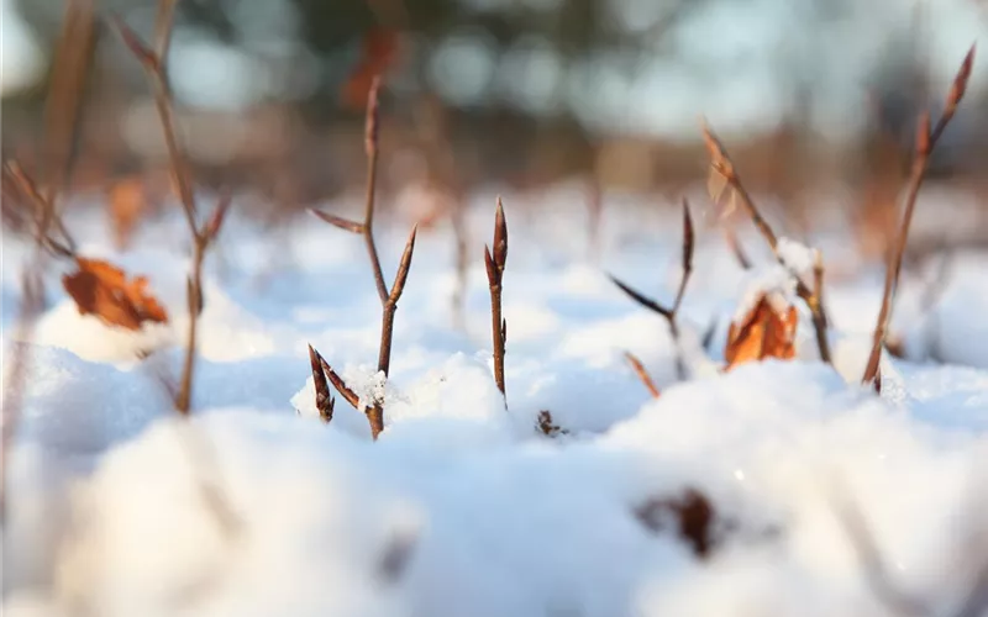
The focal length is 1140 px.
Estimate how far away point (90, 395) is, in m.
0.437
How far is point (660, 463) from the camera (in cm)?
39.7
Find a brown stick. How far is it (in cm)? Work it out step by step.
Pixel: (180, 182)
Endpoints: (162, 0), (188, 411)
Apparent size = √((188 − 162)² + (411 − 0)²) = 412 px
Physical size ≈ 15.9 cm
Depth = focal length × physical size / apparent size = 1140 × 15.9 / 412 = 44.0 cm
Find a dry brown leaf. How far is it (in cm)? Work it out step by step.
Pixel: (113, 295)
Endpoints: (66, 274), (167, 321)
Apparent size = √((167 − 66)² + (321 − 274)²) = 111 px
Physical size ≈ 5.3 cm
Depth = focal length × physical size / apparent size = 1140 × 5.3 / 111 = 54.4 cm
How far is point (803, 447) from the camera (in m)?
0.396
